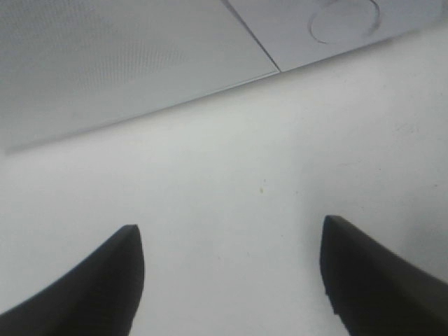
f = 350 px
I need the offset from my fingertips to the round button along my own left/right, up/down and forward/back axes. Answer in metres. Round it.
Right 0.06m, up 0.07m and forward 0.09m.
